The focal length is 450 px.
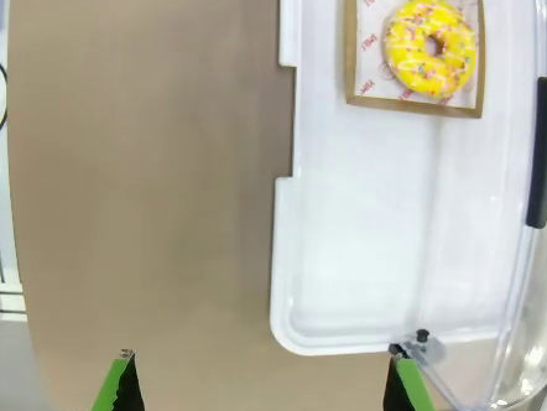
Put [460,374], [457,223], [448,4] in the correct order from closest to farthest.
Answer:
[448,4] → [457,223] → [460,374]

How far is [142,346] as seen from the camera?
0.440 m

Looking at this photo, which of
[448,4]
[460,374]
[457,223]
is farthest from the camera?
[460,374]

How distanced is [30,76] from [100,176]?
120 millimetres

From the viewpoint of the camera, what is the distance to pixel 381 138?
0.420 metres

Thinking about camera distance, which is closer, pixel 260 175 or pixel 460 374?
pixel 260 175

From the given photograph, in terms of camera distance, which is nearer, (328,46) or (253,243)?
(328,46)

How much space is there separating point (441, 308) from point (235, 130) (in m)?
0.295

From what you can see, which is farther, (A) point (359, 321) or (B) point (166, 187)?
(A) point (359, 321)

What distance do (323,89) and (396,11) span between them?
0.103 metres

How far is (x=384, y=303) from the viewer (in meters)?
0.459

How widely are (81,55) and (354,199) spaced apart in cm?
29.1

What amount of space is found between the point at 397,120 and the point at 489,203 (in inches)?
5.62

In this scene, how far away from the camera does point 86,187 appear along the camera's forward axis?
398mm

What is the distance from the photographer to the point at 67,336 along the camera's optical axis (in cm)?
42.7

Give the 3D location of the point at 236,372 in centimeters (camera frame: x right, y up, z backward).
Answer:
(-3.8, -18.0, -46.3)

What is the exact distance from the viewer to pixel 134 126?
393mm

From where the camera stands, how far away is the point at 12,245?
0.536 meters

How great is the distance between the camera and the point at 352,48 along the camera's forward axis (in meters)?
0.394

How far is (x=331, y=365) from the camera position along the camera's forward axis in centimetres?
47.8

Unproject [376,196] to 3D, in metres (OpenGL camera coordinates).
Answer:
(0.101, 0.010, -0.431)

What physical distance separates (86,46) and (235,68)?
0.140 meters

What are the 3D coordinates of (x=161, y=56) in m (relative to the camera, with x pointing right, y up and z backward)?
(-0.099, 0.136, -0.383)
